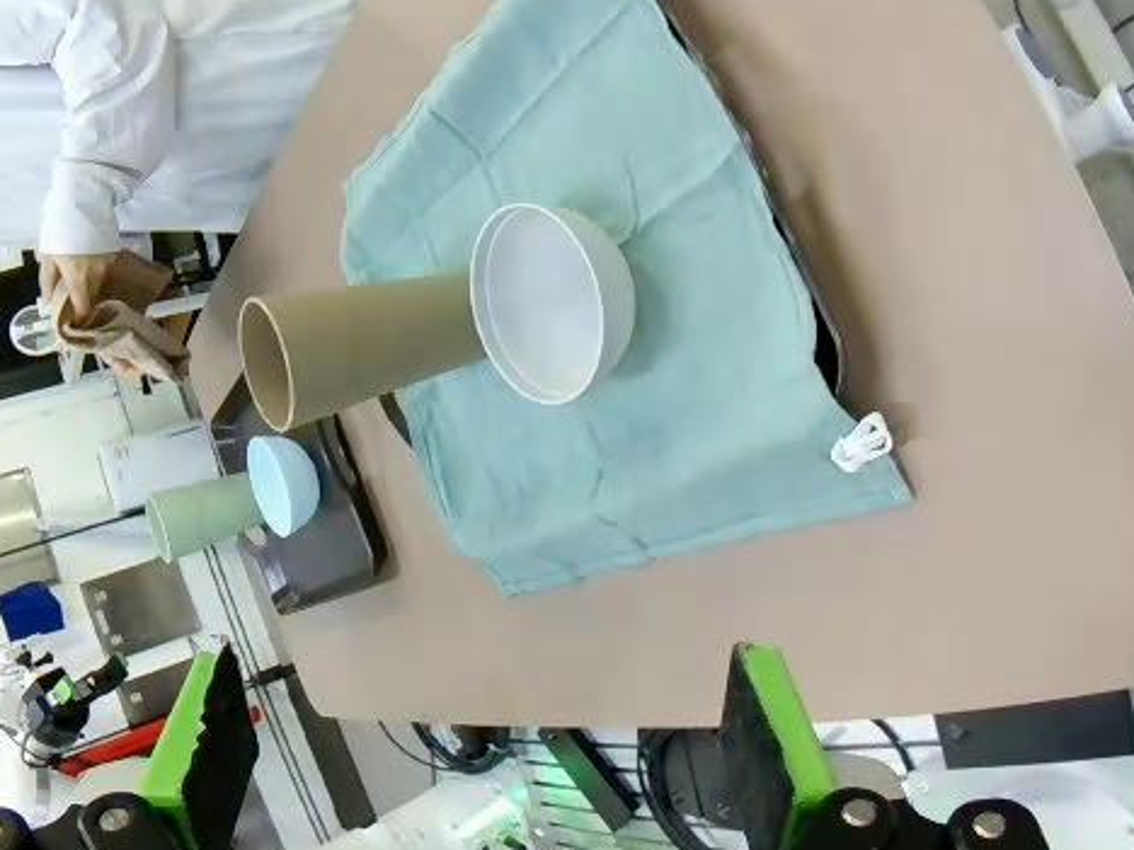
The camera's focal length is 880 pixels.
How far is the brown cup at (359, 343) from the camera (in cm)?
56.6
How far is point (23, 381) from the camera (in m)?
4.189
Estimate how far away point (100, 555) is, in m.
4.180
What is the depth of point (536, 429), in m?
0.596
